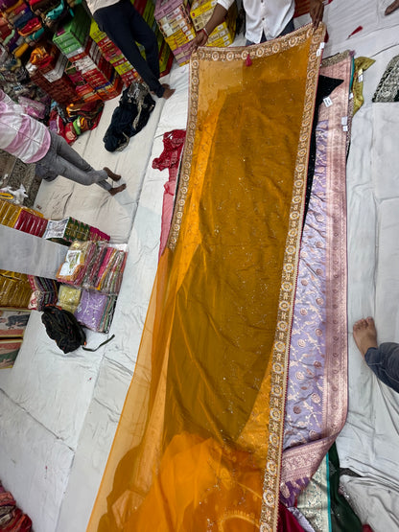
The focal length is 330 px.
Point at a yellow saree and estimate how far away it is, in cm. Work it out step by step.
Position in the image: (222, 306)
Opposite edges: (180, 528), (272, 41)
Apparent span = sqrt((272 - 180)**2 + (528 - 41)**2) = 496 px
Physical span ~ 232.2 cm
Distance from the camera = focal length * physical span / apparent span = 330 * 232.2 / 496 = 154.5 cm
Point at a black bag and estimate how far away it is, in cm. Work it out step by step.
Position in the image: (65, 329)
Opposite edges: (43, 312), (96, 350)
Apparent span = sqrt((96 - 43)**2 + (350 - 312)**2) = 65 px
Physical span ~ 41.1 cm
Distance from the camera = focal length * physical span / apparent span = 330 * 41.1 / 65 = 208.7 cm
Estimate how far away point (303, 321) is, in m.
1.474
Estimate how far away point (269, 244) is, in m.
1.607
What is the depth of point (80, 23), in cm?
263.0
